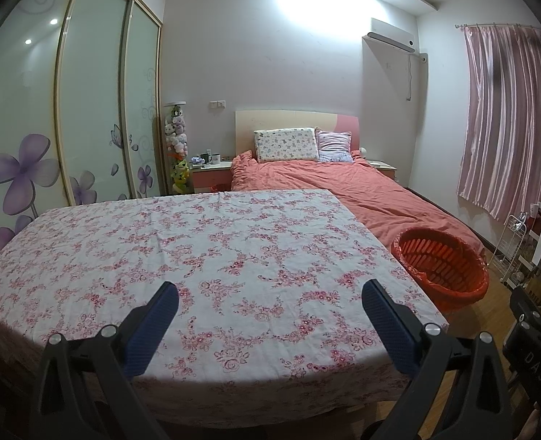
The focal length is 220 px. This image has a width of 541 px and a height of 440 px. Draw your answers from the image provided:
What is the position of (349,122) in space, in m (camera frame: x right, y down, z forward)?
(0.943, -1.172, 2.390)

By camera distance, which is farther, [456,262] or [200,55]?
[200,55]

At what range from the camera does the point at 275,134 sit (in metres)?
2.220

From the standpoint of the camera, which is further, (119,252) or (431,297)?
(119,252)

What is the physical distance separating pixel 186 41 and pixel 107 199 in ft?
6.312

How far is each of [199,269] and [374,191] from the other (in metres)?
1.545

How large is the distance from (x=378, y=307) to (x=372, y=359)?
0.184 meters

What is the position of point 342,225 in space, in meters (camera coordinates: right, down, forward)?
(0.171, 0.013, 0.513)

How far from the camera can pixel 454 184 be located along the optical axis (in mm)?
2089

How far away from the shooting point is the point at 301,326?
0.857ft

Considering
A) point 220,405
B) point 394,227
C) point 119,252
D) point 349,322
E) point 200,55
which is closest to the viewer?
point 220,405

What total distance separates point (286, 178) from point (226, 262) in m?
1.468

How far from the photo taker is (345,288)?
1.061 ft

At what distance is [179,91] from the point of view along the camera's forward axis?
2.024 m

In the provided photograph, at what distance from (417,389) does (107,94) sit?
6.003 ft

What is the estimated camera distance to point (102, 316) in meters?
0.236

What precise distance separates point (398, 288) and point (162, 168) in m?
2.530

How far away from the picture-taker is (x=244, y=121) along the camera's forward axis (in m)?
2.235

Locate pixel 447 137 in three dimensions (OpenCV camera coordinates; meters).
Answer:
(2.294, -1.086, 2.062)

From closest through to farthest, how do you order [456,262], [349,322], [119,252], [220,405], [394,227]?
1. [220,405]
2. [349,322]
3. [119,252]
4. [456,262]
5. [394,227]

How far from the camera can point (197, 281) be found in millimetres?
332

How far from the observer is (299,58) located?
6.731 feet

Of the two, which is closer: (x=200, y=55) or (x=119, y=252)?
(x=119, y=252)
